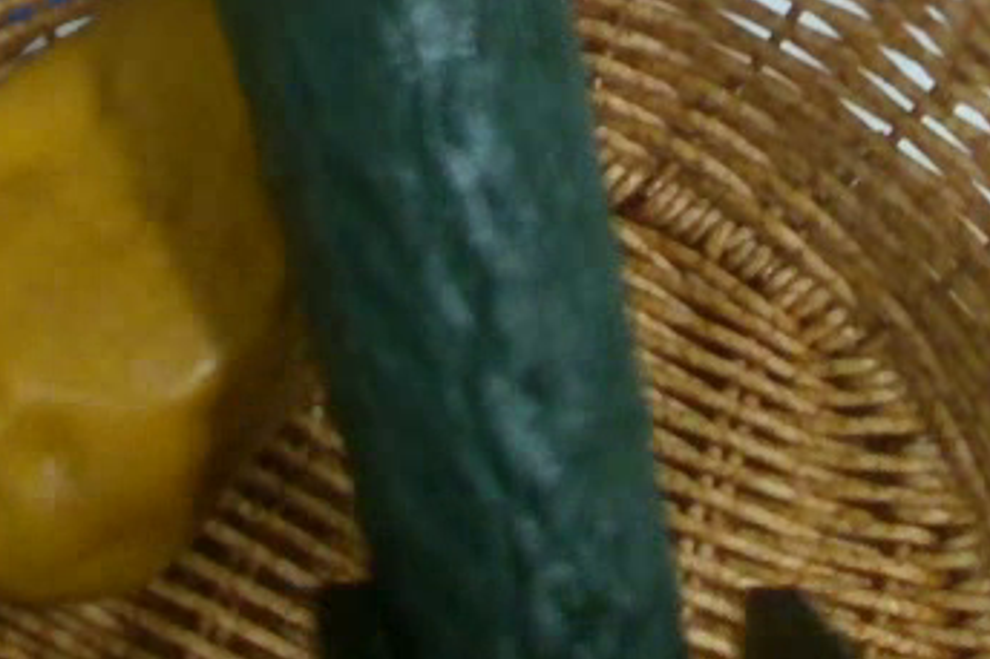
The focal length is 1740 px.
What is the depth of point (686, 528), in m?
0.25
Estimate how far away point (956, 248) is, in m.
0.25
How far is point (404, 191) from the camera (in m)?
0.17
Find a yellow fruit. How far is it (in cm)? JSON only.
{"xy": [76, 315], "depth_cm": 21.0}
